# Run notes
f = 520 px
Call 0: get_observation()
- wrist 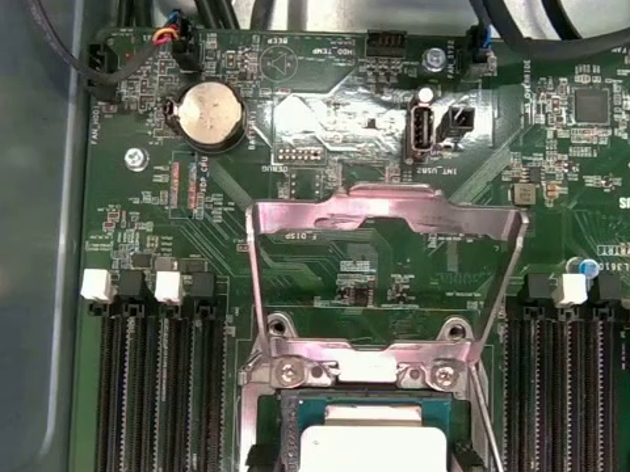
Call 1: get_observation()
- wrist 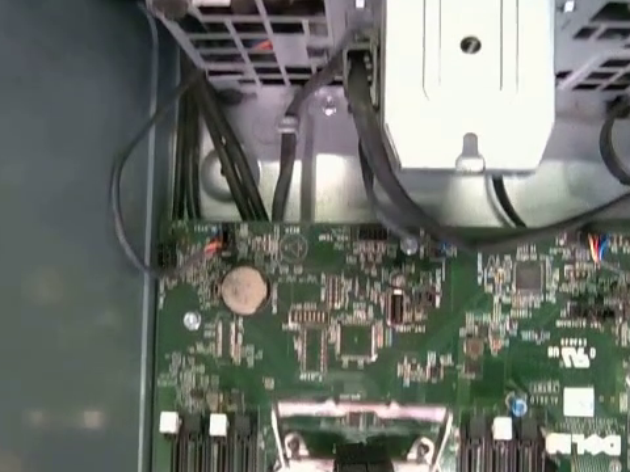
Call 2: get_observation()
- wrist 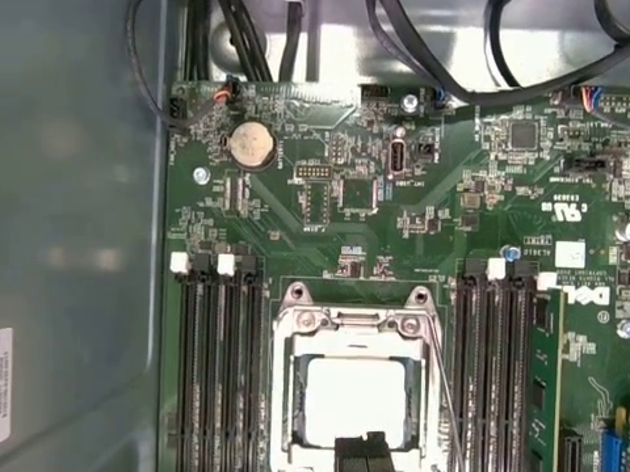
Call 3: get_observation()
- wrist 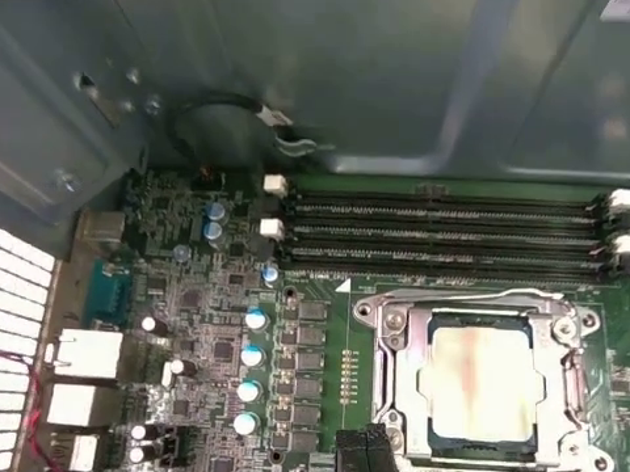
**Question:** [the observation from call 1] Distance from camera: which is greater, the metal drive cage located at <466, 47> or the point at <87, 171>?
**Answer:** point at <87, 171>

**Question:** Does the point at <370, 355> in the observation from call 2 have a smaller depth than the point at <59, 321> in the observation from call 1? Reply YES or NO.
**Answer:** NO

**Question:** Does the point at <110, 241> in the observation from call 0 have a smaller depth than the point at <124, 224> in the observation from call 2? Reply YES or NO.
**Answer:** YES

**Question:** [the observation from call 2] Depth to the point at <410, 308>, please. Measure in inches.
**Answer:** 9.1

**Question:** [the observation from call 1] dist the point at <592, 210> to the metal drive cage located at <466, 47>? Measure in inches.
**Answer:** 4.1

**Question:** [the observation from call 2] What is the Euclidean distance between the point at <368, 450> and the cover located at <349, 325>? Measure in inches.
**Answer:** 3.5

